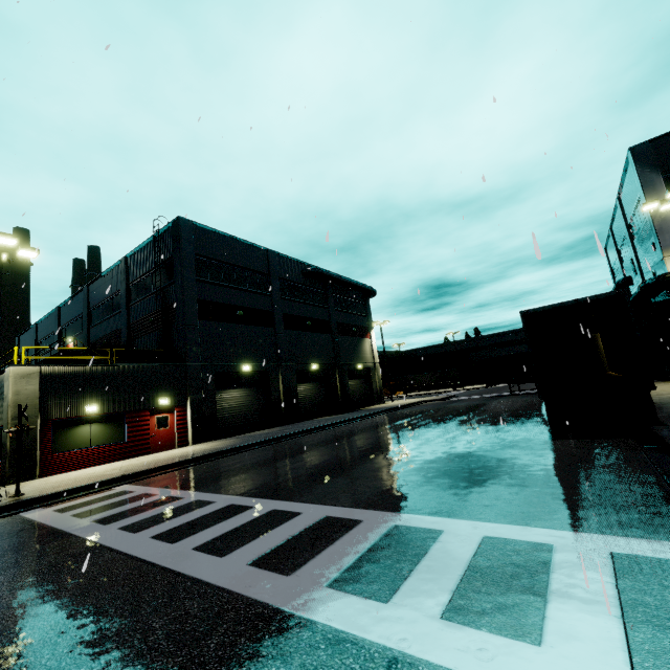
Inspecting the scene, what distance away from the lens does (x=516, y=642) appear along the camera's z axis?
279 centimetres

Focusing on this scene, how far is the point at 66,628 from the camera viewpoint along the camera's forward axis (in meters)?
3.80

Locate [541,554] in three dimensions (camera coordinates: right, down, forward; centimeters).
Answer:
(249, 264, 404)

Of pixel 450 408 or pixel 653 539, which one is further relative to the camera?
pixel 450 408

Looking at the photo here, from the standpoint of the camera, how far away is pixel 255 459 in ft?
45.1

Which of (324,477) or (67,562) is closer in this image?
(67,562)

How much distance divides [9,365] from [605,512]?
20.2 m

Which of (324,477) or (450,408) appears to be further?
(450,408)

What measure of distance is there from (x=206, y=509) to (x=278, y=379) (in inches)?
770

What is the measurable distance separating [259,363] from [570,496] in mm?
22081

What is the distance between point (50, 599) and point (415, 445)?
10.2 metres

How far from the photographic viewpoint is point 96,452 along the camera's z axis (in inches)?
643

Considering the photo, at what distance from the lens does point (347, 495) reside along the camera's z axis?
7316mm

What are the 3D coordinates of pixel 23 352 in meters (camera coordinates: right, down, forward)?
(-14.32, 0.79, 15.41)

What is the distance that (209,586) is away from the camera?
4293 millimetres

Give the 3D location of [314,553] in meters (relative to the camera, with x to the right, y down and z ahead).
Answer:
(-0.29, 3.15, 4.83)

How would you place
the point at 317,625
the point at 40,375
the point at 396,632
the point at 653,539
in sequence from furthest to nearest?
the point at 40,375 > the point at 653,539 > the point at 317,625 > the point at 396,632

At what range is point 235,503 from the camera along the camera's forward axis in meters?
7.88

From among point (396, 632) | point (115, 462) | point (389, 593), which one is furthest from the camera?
point (115, 462)

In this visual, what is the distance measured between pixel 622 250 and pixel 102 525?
44076mm

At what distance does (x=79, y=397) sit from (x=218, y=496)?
12.1 metres

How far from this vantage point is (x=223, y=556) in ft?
16.8

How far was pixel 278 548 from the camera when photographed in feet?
16.9
